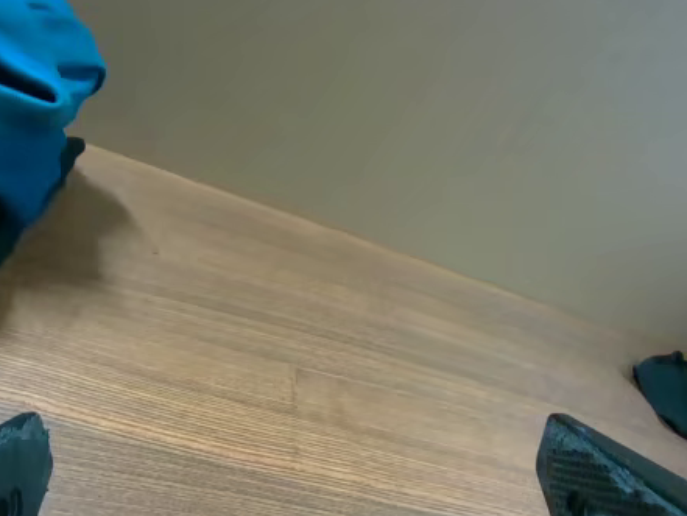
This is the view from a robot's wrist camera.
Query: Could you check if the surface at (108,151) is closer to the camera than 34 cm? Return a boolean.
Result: False
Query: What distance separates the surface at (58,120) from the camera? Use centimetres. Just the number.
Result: 29.7
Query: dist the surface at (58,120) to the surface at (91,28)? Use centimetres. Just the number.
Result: 26.7
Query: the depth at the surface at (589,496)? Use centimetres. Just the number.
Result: 8.3
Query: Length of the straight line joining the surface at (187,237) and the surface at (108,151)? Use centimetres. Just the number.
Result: 17.4
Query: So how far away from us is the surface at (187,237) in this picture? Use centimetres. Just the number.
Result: 48.0
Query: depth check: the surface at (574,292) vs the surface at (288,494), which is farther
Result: surface at (574,292)
